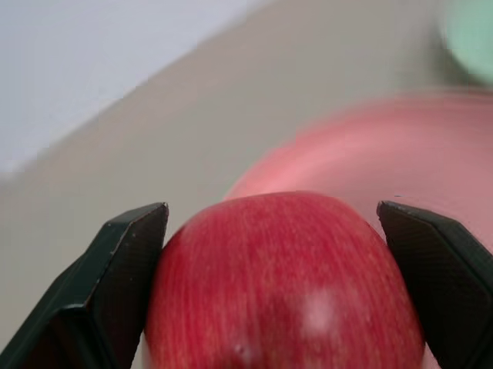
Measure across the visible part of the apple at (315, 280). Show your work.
Physical size ≈ 6.2 cm
Edges: (154, 280), (402, 280)
Apparent size = 402 - 154 = 248 px
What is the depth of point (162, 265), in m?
0.079
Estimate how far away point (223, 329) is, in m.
0.062
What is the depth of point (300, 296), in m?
0.062
